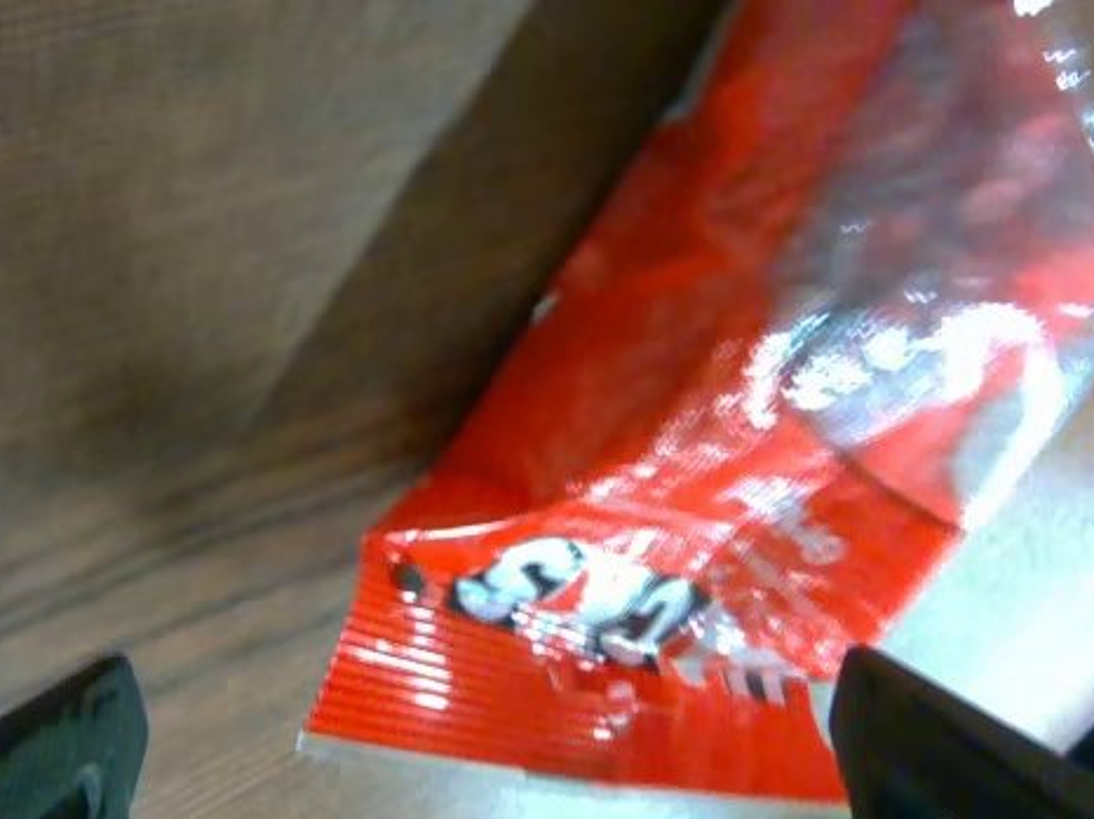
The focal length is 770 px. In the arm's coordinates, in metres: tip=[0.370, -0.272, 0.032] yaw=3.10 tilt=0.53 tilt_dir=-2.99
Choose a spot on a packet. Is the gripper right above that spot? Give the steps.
Packet: at (797, 374)
Spot straight below the gripper: (402, 591)
Gap right in the image ≈ 0.056 m
Gap up in the image ≈ 0.032 m
Image right, in the arm's axes = (cos(yaw), sin(yaw)) = (cos(3.10), sin(3.10)) = (-0.999, 0.042)
Image up, in the arm's axes = (-sin(yaw), cos(yaw)) = (-0.042, -0.999)
Move = gap right * image right + gap up * image up = 0.056 * (-0.999, 0.042) + 0.032 * (-0.042, -0.999) = (-0.057, -0.030) m
Goal = tip + move = (0.370, -0.272) + (-0.057, -0.030) = (0.313, -0.302) m
Length of the move = sqrt((-0.057)^2 + (-0.030)^2) = 0.064 m
Lined up (within 0.02 m)? 0.064 >= 0.02, so no
